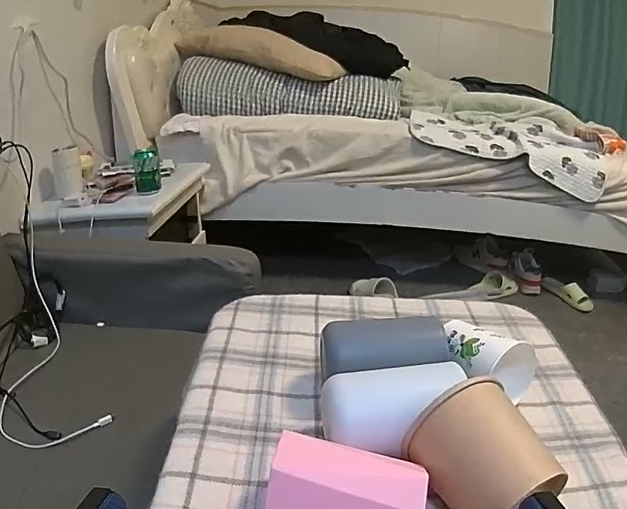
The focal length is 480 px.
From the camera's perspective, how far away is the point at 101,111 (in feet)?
4.87

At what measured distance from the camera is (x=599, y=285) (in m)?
1.77

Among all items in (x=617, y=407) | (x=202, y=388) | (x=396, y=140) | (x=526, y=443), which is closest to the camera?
(x=526, y=443)

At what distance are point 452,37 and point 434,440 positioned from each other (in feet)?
9.87

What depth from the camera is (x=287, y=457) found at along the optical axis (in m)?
0.27

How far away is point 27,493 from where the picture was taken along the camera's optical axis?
1.642 feet

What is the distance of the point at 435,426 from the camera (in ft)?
0.93

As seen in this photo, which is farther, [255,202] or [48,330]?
[255,202]

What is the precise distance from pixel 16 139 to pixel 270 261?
1.11 meters

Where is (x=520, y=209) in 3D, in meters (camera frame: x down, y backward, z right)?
(-0.180, -1.540, 0.708)

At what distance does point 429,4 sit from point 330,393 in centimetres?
299.9

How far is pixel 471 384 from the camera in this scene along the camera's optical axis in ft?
0.97

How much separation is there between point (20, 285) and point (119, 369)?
13.01 inches

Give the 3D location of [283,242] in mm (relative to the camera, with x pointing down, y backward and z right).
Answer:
(-54, -2030, -129)

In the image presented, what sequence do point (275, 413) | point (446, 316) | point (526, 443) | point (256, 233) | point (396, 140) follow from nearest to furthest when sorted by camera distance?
point (526, 443), point (275, 413), point (446, 316), point (396, 140), point (256, 233)

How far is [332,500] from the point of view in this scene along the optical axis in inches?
9.86

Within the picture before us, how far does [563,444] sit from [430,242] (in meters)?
1.68

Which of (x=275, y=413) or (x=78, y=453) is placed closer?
(x=275, y=413)

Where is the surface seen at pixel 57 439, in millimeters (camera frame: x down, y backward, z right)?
(257, -597, -388)

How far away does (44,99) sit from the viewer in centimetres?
114.4

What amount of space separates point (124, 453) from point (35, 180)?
89.8 centimetres

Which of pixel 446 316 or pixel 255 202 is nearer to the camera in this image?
pixel 446 316

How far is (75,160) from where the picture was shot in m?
1.17
